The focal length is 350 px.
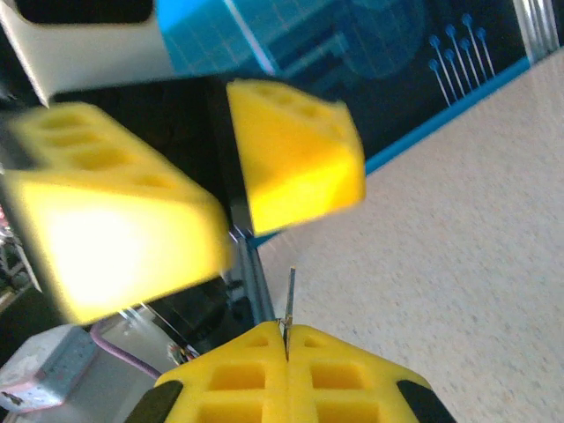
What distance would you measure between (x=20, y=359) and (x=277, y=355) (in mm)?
818

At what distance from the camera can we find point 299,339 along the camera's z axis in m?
0.081

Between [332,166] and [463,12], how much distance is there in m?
0.771

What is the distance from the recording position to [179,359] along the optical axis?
42.6 centimetres

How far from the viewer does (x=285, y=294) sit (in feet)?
1.687

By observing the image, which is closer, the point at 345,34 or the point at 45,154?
the point at 45,154

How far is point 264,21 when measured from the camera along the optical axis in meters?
0.619

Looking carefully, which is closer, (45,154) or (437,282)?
(45,154)

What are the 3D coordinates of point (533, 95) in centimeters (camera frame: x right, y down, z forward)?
(42.1, -20.1, 57.4)

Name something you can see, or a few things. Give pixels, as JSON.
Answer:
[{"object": "key", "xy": [288, 298]}]

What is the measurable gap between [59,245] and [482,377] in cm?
32.5

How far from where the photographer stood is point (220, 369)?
71 mm

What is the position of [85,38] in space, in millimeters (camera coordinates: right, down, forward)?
(-66, -59, 114)

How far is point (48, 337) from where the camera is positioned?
678 millimetres

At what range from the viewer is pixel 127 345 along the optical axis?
64.8cm

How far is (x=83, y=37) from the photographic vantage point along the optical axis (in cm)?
11.4

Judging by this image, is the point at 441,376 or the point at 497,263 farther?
the point at 497,263

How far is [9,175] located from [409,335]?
1.180ft
